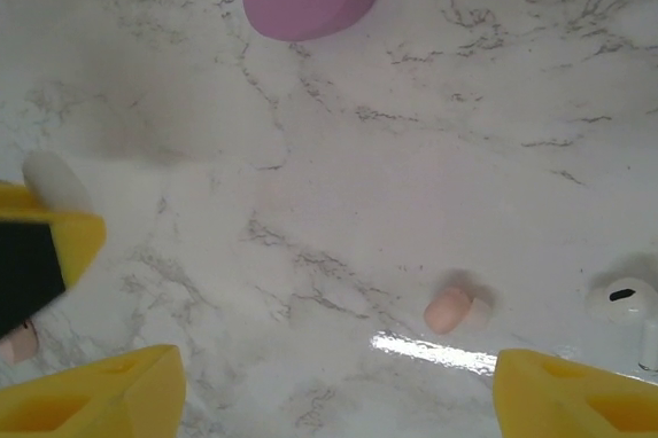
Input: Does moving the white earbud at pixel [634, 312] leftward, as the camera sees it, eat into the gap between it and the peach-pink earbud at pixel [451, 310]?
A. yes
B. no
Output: A
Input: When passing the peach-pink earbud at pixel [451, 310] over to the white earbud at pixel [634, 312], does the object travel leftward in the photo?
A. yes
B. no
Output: B
